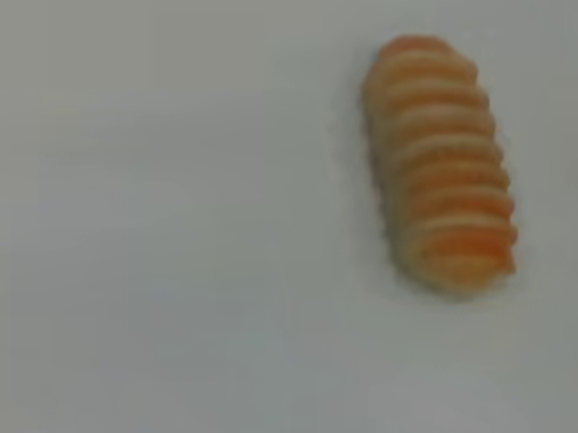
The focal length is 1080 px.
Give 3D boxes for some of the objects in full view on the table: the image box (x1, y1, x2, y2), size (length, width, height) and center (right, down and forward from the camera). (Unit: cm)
1. orange ridged bread toy: [364, 35, 516, 295], [14.1, 5.9, 3.9], [7.5, -2.4, 54.5] cm

